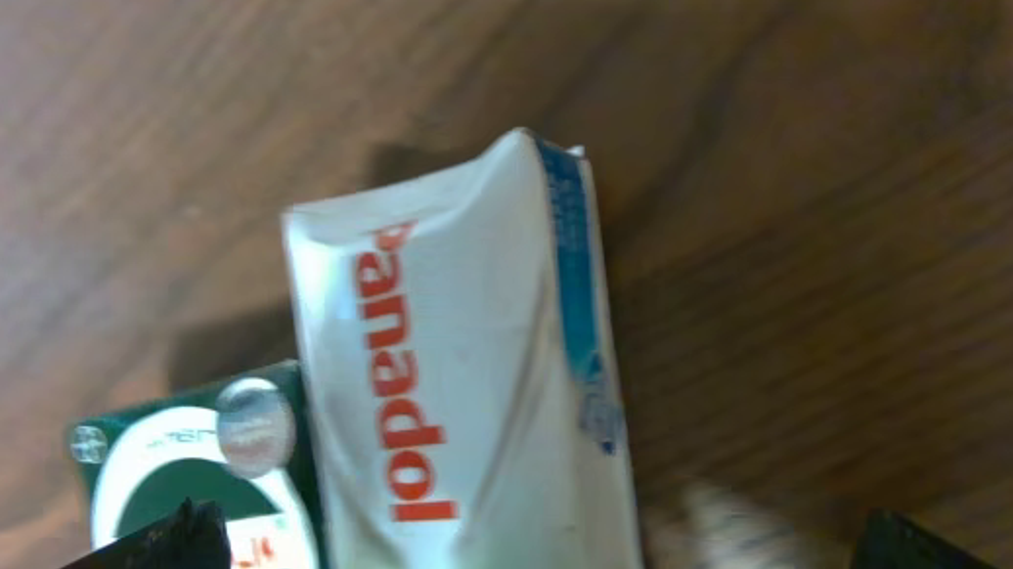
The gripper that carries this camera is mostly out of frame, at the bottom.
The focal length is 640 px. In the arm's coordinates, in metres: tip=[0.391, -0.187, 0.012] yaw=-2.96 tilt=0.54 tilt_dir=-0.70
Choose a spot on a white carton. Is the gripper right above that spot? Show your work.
White carton: at (458, 362)
Where the gripper would land: (536, 556)
Offset right in the picture ~ -0.011 m
Offset up in the picture ~ 0.029 m
Picture right, in the arm's axes = (cos(yaw), sin(yaw)) = (cos(-2.96), sin(-2.96)) = (-0.984, -0.181)
Picture up, in the arm's axes = (-sin(yaw), cos(yaw)) = (0.181, -0.984)
Move = offset right * picture right + offset up * picture up = -0.011 * (-0.984, -0.181) + 0.029 * (0.181, -0.984) = (0.016, -0.027) m
Goal = tip + move = (0.391, -0.187) + (0.016, -0.027) = (0.407, -0.214) m
Distance to move = sqrt(0.016**2 + (-0.027)**2) = 0.031 m
Lined up (within 0.02 m)? 0.031 >= 0.02, so no
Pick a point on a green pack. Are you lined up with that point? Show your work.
Green pack: at (155, 460)
Where the gripper would land: (536, 556)
Offset right in the picture ~ -0.077 m
Offset up in the picture ~ 0.008 m
Picture right, in the arm's axes = (cos(yaw), sin(yaw)) = (cos(-2.96), sin(-2.96)) = (-0.984, -0.181)
Picture up, in the arm's axes = (-sin(yaw), cos(yaw)) = (0.181, -0.984)
Move = offset right * picture right + offset up * picture up = -0.077 * (-0.984, -0.181) + 0.008 * (0.181, -0.984) = (0.077, 0.006) m
Goal = tip + move = (0.391, -0.187) + (0.077, 0.006) = (0.468, -0.181) m
Distance to move = sqrt(0.077**2 + 0.006**2) = 0.077 m
Lined up (within 0.02 m)? 0.077 >= 0.02, so no
